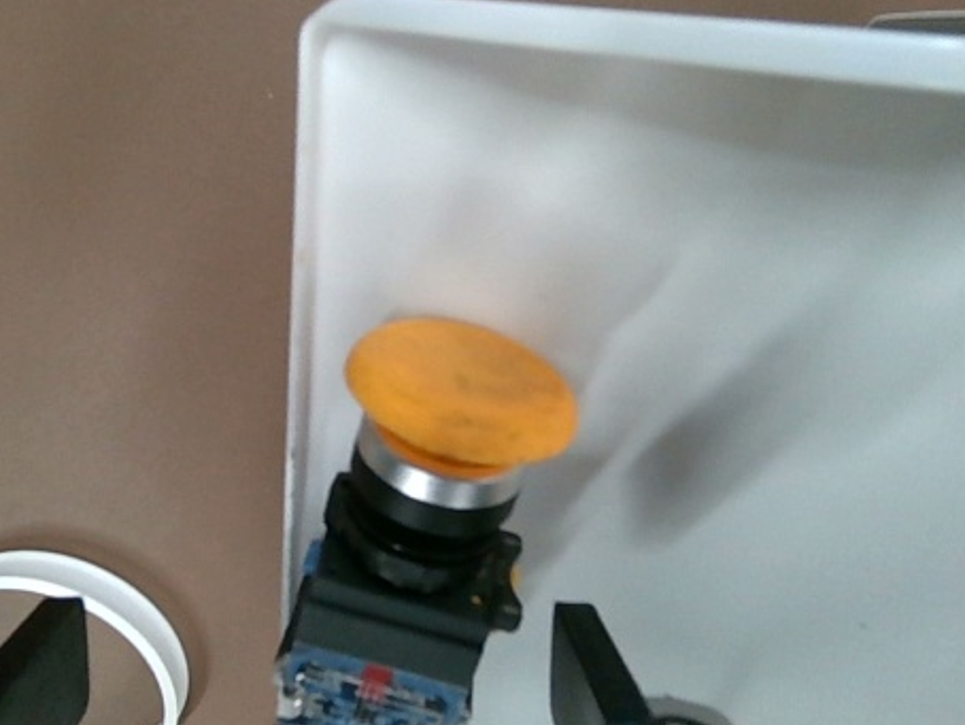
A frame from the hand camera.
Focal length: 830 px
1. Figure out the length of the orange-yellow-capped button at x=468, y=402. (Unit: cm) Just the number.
5.1
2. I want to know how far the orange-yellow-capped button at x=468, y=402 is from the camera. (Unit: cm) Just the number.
17.4
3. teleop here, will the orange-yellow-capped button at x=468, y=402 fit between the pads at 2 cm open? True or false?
false
